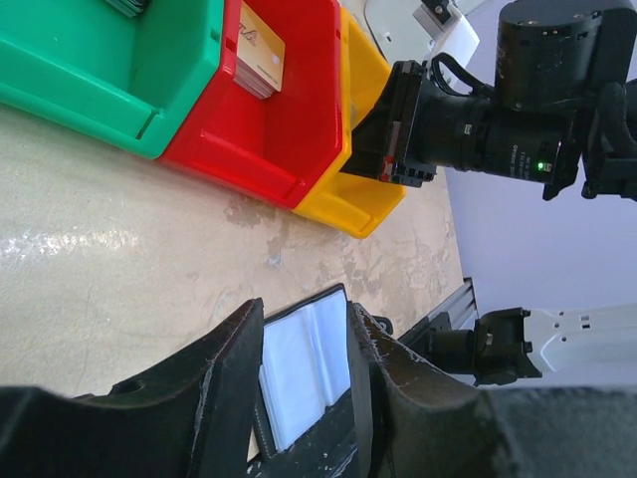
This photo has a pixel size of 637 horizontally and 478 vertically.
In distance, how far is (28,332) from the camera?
18.6cm

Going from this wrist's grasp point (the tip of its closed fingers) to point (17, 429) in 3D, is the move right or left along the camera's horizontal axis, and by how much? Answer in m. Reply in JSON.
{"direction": "left", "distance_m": 0.018}

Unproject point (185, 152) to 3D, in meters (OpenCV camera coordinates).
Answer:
(-0.084, -0.054, 0.234)

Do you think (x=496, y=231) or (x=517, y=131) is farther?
(x=496, y=231)

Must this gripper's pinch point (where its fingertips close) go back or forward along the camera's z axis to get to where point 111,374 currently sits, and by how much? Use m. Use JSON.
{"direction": "forward", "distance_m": 0.066}

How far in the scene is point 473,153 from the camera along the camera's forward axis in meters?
0.290

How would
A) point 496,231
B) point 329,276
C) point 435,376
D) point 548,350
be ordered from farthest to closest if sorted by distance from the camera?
point 496,231 → point 548,350 → point 329,276 → point 435,376

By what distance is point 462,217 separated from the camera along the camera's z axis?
808 mm

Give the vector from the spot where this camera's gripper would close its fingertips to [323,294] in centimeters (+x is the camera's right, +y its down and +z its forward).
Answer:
(0.7, 2.7, 23.6)

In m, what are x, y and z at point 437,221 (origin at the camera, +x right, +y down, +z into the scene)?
(0.206, -0.038, 0.709)

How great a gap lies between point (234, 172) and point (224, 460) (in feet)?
0.683

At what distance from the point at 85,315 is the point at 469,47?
13.94 inches

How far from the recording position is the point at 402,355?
9.0 cm

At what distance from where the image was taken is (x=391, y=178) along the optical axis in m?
0.321

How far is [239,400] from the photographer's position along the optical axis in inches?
3.91

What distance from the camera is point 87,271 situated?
212 mm

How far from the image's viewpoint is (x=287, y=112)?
0.330 meters

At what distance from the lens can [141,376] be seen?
0.253 feet

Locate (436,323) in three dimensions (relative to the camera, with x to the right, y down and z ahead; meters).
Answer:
(0.175, 0.127, 0.609)

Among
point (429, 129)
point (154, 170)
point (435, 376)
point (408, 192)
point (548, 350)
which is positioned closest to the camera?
point (435, 376)

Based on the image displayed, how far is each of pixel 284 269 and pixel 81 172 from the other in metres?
0.176

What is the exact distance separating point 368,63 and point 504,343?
0.368 m

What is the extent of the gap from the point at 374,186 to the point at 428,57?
13.5cm

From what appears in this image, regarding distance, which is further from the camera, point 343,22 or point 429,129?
point 343,22

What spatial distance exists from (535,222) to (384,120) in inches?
21.49

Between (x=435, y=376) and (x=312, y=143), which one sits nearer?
(x=435, y=376)

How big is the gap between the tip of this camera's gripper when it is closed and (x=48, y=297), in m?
0.141
